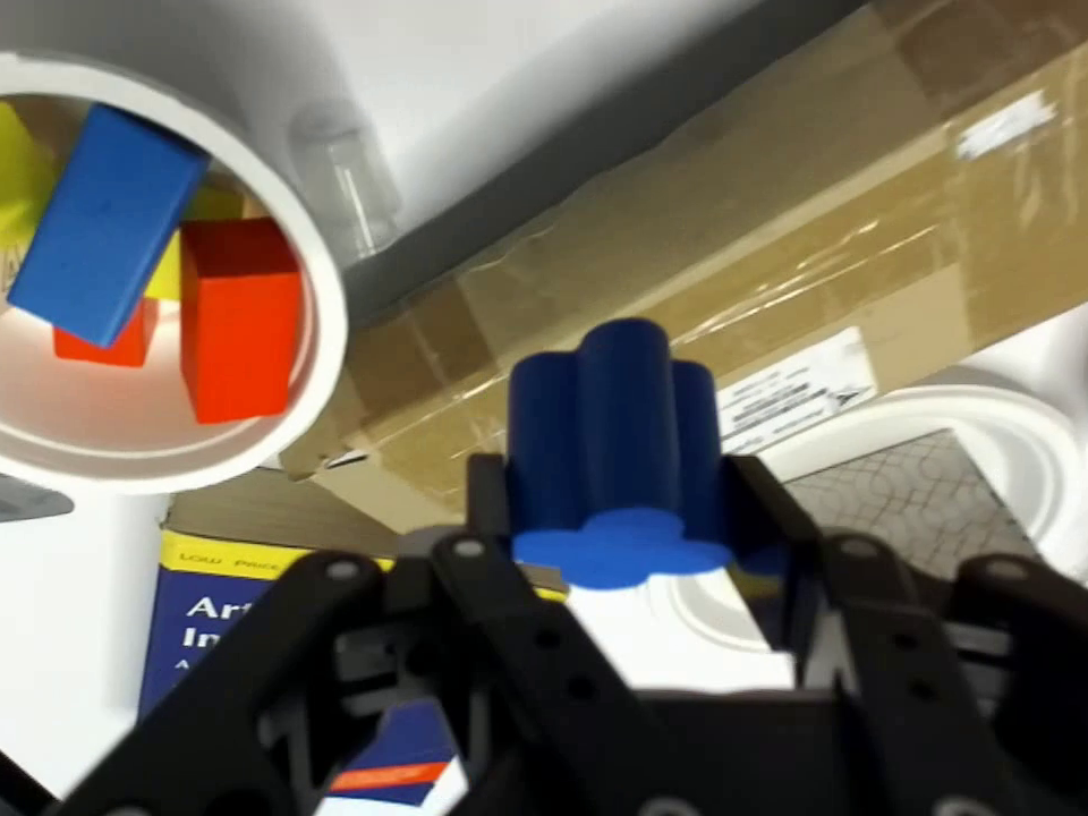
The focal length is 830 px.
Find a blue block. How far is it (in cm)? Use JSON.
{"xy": [130, 179], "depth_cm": 22.4}
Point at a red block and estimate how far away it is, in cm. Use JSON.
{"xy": [241, 264], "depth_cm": 24.1}
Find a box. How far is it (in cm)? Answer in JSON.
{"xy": [907, 200], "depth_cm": 23.8}
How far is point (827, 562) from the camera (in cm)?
12.2
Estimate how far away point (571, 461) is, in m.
0.157
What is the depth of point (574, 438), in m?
0.159
